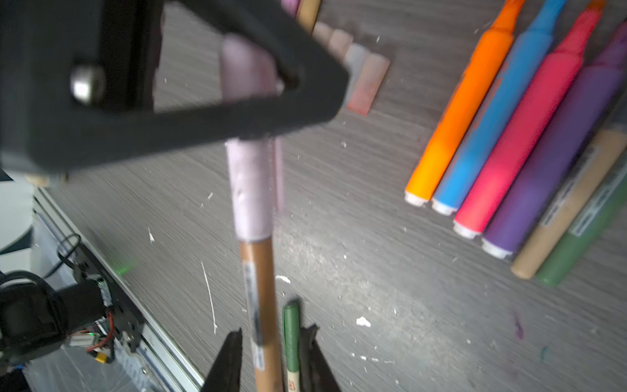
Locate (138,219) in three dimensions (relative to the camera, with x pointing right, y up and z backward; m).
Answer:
(-0.240, -0.030, -0.341)

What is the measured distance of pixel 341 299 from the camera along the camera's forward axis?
0.23m

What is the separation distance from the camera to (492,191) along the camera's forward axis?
0.554 ft

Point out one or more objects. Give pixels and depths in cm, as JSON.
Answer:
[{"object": "pen", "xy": [257, 280], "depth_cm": 9.1}, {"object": "pink cap", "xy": [249, 188], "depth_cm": 8.2}]

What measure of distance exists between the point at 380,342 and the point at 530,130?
0.538 ft

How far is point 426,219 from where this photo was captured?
198 mm

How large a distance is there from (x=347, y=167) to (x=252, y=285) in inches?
5.57

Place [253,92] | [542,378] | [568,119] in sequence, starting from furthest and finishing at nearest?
[542,378] → [568,119] → [253,92]

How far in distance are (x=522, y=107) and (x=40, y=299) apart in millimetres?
511

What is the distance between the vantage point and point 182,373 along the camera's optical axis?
1.104ft

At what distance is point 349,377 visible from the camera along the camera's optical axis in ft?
0.78

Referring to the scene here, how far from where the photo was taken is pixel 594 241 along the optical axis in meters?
0.16

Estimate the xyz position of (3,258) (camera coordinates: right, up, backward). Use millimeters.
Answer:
(-667, -127, -494)

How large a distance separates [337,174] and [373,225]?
0.148 ft

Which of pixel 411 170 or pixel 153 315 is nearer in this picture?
pixel 411 170

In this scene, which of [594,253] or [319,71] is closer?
[319,71]

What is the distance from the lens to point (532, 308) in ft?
0.60

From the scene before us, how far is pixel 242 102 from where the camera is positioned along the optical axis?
67 millimetres
